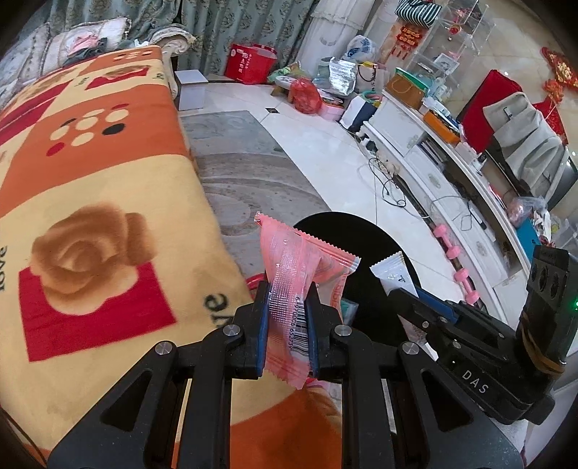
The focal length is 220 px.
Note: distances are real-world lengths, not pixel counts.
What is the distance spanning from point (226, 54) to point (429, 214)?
2.11 metres

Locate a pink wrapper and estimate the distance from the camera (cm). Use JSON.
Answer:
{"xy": [299, 274], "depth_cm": 10.7}

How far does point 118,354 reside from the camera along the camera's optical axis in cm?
10.7

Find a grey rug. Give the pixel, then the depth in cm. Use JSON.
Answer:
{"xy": [249, 169], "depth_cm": 97.8}

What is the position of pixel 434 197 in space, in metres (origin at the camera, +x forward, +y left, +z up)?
(1.223, -0.983, 0.256)

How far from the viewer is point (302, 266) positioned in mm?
109

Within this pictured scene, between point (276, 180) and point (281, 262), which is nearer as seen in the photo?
point (281, 262)

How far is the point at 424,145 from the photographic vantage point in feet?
3.99

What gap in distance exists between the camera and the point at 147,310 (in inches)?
5.28

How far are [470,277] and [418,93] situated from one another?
1266 mm

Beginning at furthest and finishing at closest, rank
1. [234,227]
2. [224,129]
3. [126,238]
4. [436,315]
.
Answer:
[224,129]
[234,227]
[126,238]
[436,315]

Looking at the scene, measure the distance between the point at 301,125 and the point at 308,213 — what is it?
2.659ft

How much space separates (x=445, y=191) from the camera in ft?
3.76

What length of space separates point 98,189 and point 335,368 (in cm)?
25.2

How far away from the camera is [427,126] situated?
108.0 cm

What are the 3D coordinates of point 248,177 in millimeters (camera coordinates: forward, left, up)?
(946, 166, 255)

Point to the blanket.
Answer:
[93, 202]

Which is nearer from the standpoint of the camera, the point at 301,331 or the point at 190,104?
the point at 301,331

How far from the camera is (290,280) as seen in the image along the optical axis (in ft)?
0.34

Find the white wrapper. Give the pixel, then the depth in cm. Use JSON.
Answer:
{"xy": [392, 272], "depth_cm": 16.4}

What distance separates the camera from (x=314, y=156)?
3.992ft

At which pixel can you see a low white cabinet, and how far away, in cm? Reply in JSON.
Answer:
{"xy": [426, 159], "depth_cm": 121.0}
